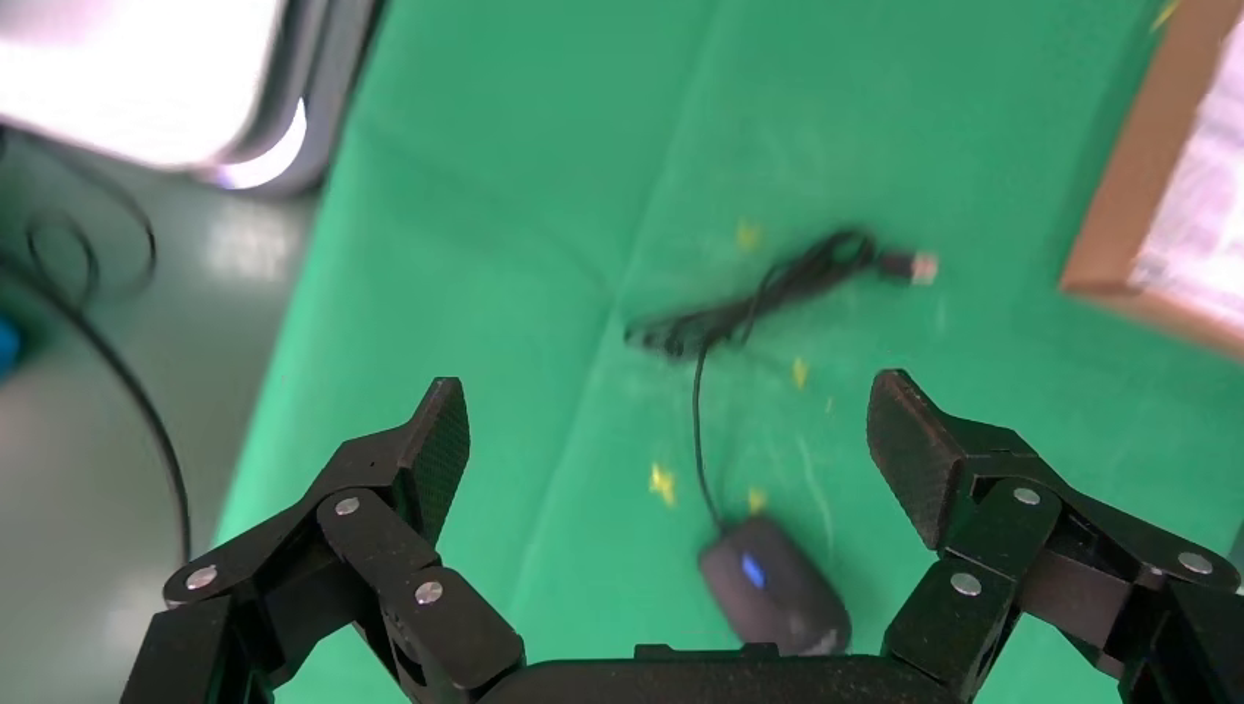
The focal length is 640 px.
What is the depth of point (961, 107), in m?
0.35
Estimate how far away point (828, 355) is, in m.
0.37
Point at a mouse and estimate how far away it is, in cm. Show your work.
Location: (773, 585)
Edges: (734, 629), (814, 563)
Size in pixels = √((814 − 734)² + (629 − 563)²) = 104 px
Actual size ≈ 5.8 cm
Depth = focal length × actual size ÷ size in pixels = 640 × 5.8 ÷ 104 = 35.7 cm
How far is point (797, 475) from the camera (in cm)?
37.5
